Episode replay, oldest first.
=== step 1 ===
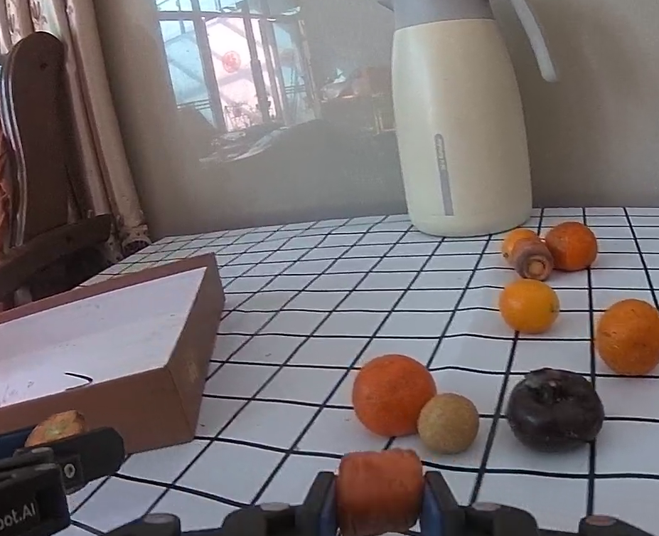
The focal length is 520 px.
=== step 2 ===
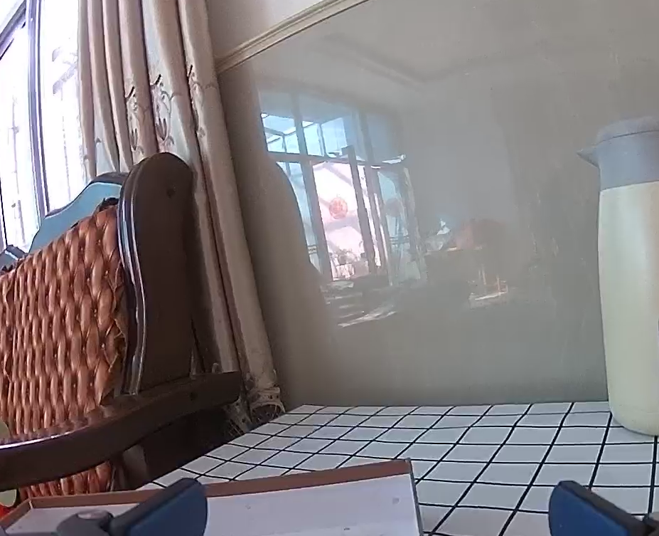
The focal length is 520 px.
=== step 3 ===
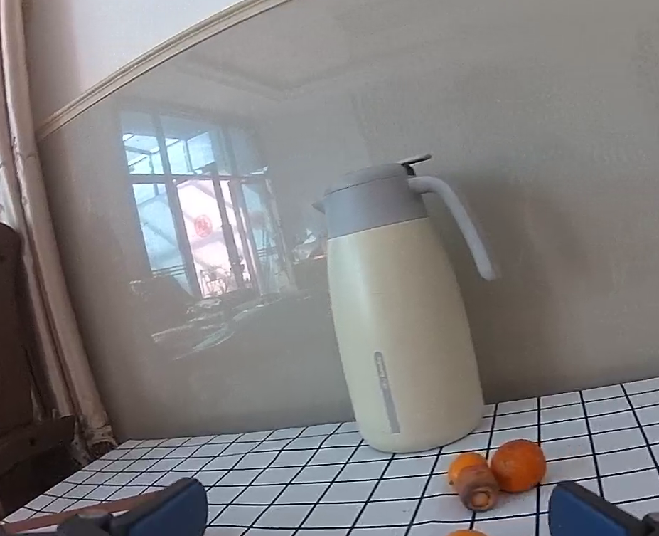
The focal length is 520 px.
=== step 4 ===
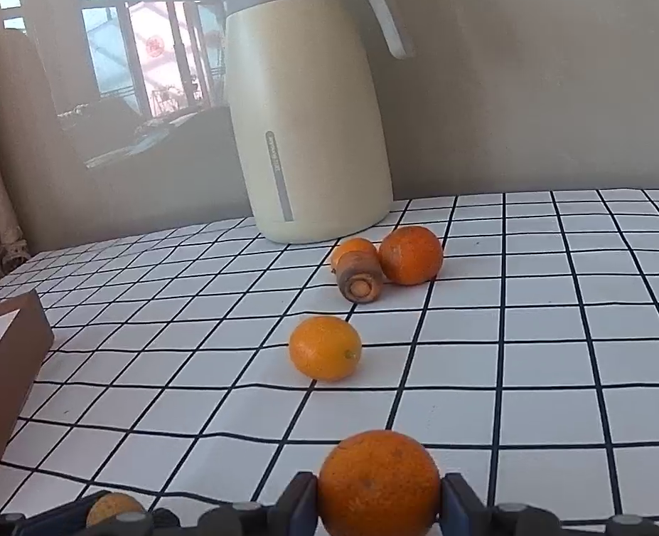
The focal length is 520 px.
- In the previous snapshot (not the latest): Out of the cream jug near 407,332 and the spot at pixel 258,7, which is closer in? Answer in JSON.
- {"result": "cream jug near 407,332"}
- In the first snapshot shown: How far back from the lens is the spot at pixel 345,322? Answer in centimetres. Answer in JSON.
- {"result_cm": 38.5}
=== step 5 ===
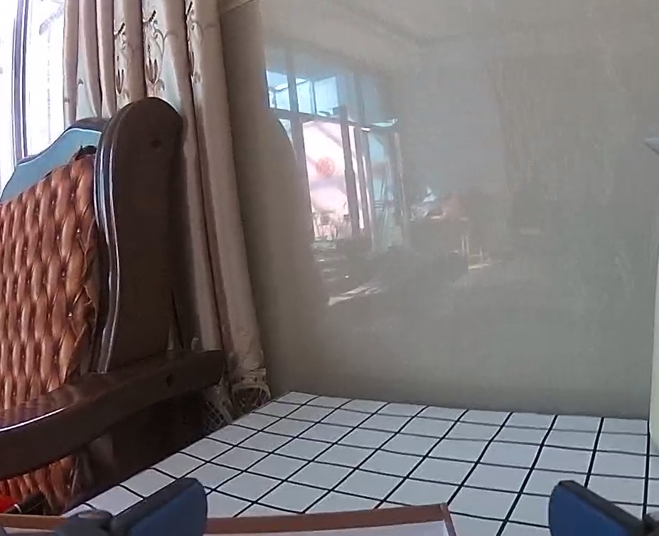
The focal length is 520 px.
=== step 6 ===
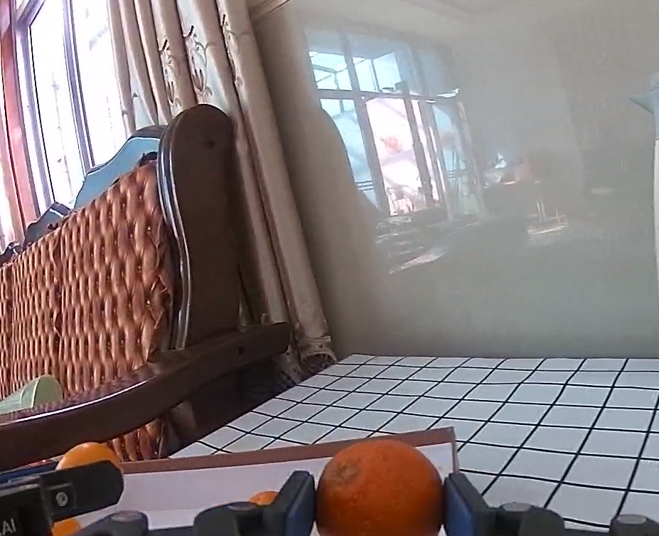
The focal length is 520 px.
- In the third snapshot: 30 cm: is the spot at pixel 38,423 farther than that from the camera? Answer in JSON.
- {"result": true}
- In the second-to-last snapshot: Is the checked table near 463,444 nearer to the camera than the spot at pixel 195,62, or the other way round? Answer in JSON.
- {"result": "checked table near 463,444"}
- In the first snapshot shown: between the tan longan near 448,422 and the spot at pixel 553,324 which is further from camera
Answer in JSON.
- {"result": "spot at pixel 553,324"}
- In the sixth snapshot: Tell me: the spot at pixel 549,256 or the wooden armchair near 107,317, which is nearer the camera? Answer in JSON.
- {"result": "spot at pixel 549,256"}
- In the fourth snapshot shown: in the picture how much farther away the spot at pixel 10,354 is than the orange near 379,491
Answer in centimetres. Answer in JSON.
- {"result_cm": 19.5}
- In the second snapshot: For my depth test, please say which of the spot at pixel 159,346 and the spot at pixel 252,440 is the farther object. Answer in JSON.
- {"result": "spot at pixel 159,346"}
